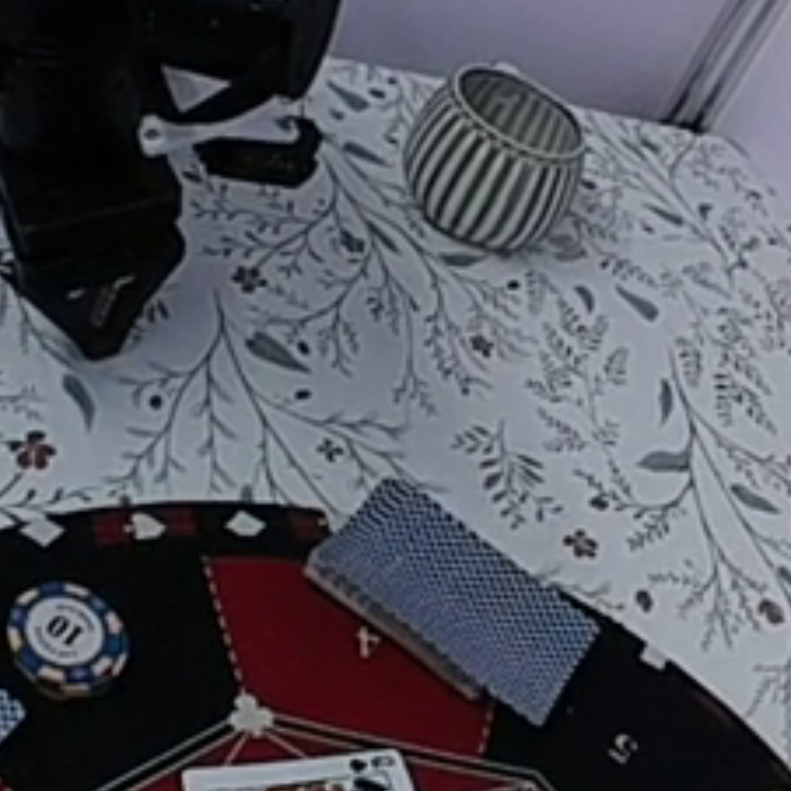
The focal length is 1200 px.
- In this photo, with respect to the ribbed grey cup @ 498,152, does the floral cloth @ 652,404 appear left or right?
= right
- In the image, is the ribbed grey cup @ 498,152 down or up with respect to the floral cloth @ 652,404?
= up
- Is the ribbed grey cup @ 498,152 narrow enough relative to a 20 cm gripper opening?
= yep
